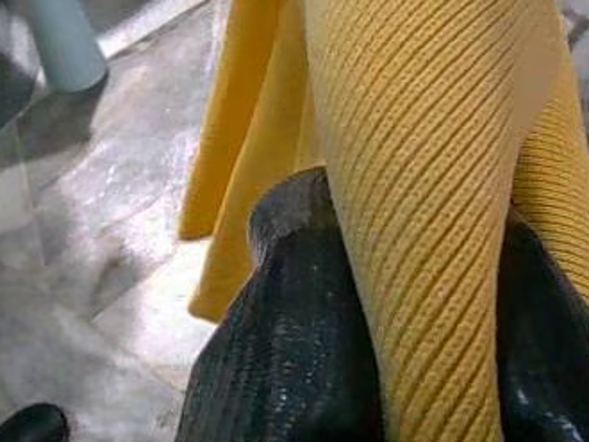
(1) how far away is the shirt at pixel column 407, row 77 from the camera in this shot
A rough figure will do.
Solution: 63 mm
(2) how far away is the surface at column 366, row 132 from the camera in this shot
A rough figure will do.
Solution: 63 mm
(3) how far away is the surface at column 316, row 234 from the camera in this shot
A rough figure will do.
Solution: 65 mm
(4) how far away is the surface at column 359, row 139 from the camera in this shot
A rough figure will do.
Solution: 63 mm
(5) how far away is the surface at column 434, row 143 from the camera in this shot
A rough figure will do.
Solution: 61 mm
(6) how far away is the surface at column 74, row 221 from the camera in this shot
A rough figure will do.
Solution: 962 mm
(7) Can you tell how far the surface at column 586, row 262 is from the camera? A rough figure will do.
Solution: 84 mm
